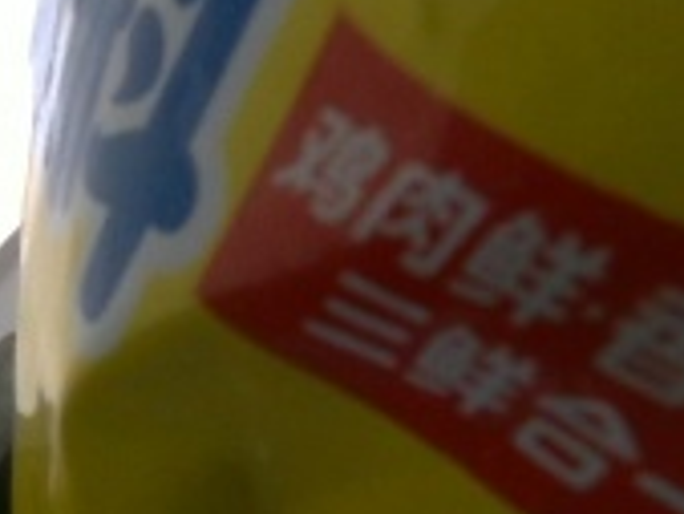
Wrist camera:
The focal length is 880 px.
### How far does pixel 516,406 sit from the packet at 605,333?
0.7 centimetres.

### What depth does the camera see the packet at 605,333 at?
4.6 centimetres.

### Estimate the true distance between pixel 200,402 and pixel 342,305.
1.3 centimetres.

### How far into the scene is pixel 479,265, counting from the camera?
4.6 centimetres.

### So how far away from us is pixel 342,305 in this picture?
4.8 centimetres.

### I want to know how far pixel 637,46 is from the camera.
4.0 centimetres.

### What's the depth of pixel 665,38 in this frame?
3.9 centimetres.

